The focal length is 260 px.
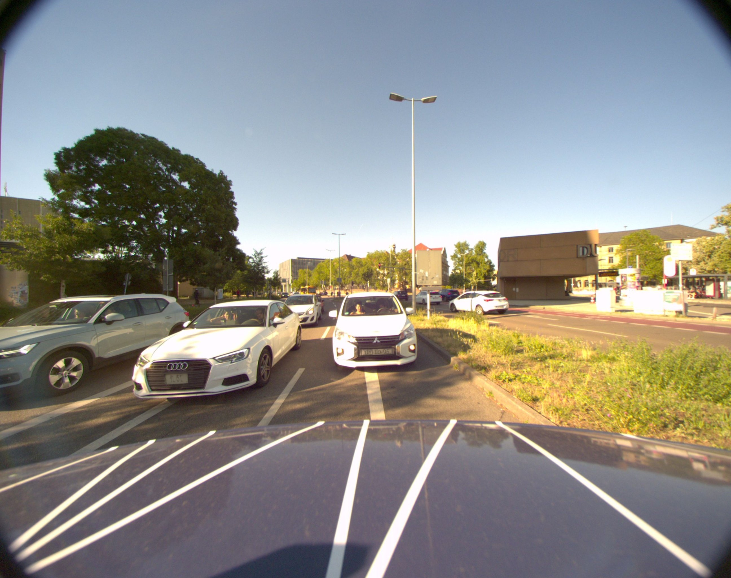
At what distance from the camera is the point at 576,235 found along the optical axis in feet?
90.3

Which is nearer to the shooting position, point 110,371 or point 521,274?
point 110,371

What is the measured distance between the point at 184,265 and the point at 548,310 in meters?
34.8

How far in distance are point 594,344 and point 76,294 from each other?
4333cm

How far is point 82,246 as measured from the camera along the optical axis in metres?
9.72

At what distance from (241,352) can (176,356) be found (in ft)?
2.79

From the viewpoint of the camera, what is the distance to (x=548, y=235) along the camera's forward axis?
28658mm

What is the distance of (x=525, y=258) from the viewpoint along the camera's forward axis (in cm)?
2959

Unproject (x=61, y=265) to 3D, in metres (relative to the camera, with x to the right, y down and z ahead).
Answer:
(-12.20, -1.04, 10.24)

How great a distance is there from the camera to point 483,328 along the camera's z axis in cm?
945

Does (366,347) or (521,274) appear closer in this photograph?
(366,347)

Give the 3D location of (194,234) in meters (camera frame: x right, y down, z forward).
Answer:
(-17.69, -5.91, 26.35)

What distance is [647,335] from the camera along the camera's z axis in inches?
335

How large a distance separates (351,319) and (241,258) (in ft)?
107

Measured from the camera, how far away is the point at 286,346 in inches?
222

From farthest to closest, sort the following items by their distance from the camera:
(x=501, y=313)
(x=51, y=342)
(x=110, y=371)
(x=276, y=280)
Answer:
1. (x=276, y=280)
2. (x=501, y=313)
3. (x=110, y=371)
4. (x=51, y=342)

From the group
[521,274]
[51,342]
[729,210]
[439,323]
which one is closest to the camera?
[51,342]

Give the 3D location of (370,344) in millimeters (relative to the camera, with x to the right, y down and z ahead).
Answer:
(59, 932, 4553)

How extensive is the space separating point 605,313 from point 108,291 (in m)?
49.5

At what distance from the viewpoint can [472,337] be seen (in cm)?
823

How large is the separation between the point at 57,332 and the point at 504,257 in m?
34.3

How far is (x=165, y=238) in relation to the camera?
987 inches

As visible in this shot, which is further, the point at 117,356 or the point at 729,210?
the point at 729,210
